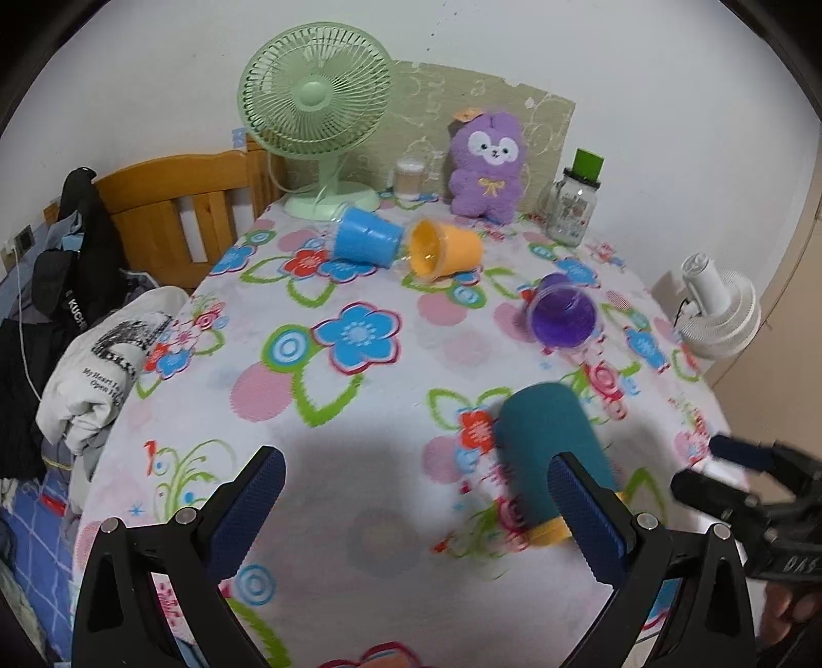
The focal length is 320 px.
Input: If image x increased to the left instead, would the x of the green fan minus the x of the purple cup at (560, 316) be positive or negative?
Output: positive
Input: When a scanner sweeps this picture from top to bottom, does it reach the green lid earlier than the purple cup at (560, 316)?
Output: yes
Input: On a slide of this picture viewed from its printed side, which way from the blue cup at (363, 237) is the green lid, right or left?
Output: right
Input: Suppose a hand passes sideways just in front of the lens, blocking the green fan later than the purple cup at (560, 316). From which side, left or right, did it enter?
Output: right
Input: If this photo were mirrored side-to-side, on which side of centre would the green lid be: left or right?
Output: left
